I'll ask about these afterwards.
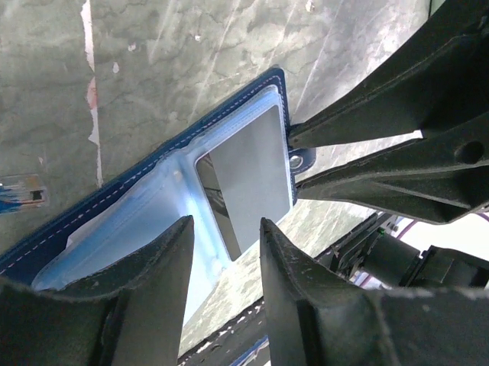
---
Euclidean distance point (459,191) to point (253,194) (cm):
10
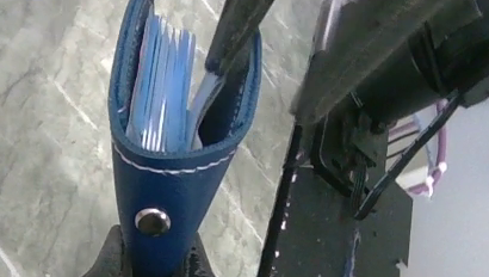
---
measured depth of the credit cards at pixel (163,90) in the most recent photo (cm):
11
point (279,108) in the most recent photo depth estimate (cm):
37
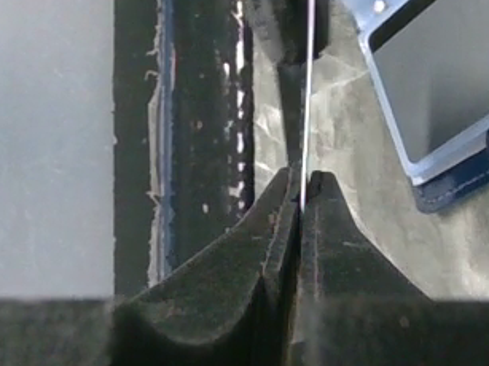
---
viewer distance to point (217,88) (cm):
34
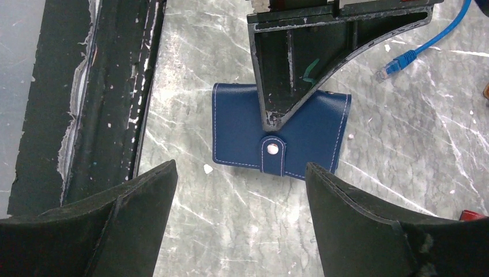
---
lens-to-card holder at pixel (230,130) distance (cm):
21
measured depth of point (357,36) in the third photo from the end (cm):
12
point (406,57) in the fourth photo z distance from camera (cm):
27
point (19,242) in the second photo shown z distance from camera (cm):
20
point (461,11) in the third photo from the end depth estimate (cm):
34
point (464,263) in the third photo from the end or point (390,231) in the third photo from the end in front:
point (390,231) in the third photo from the end
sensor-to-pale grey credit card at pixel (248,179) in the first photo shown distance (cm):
18
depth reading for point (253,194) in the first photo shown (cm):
18
